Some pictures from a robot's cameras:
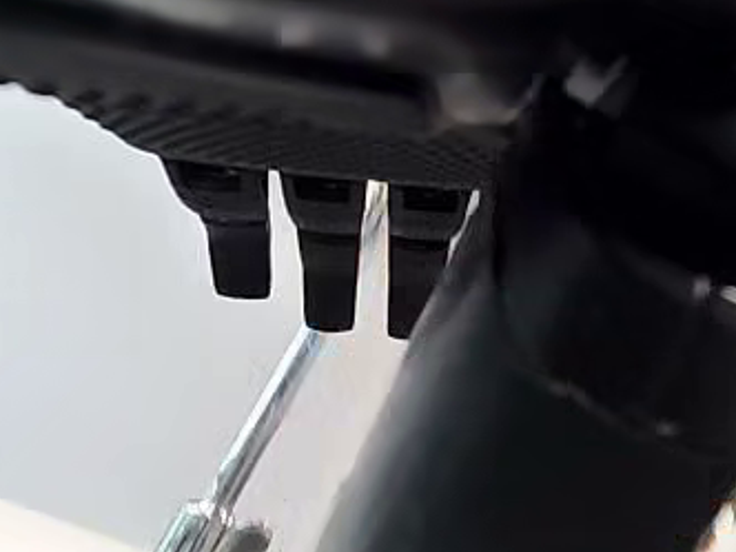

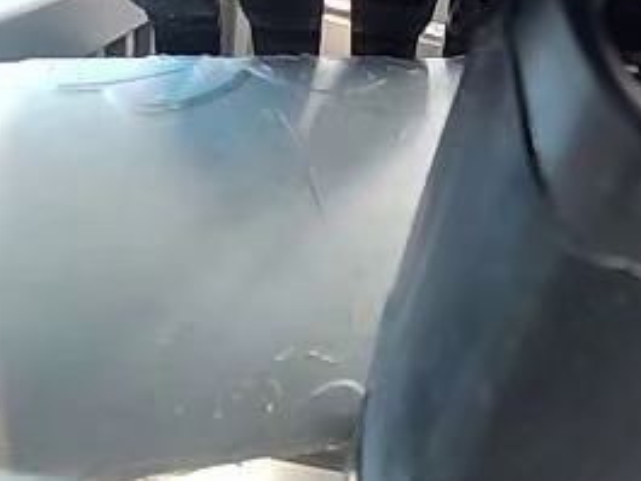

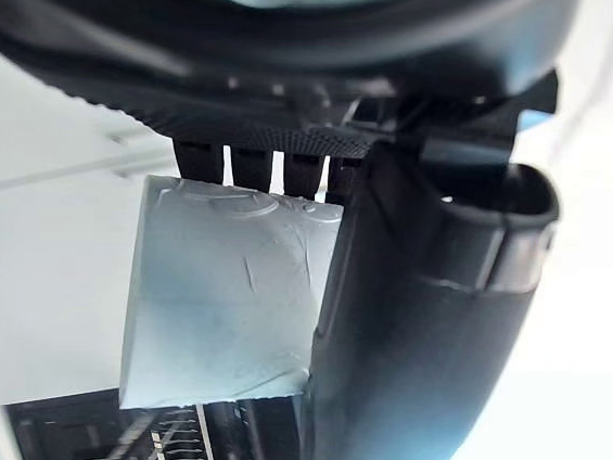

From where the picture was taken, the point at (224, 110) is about 62mm away.
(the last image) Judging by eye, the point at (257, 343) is 101mm from the camera.
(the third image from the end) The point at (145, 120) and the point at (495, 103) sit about 40mm from each other.
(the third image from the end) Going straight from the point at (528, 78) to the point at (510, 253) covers 14mm.
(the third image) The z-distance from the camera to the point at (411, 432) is 66mm.
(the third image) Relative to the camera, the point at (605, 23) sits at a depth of 530mm.
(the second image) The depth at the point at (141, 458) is 108mm.
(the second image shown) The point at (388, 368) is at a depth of 76mm.
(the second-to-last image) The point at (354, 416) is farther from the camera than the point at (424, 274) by 38mm.
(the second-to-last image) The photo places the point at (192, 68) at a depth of 111mm.
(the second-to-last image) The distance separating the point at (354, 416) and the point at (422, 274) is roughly 43mm.
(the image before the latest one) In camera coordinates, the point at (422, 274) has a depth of 67mm.
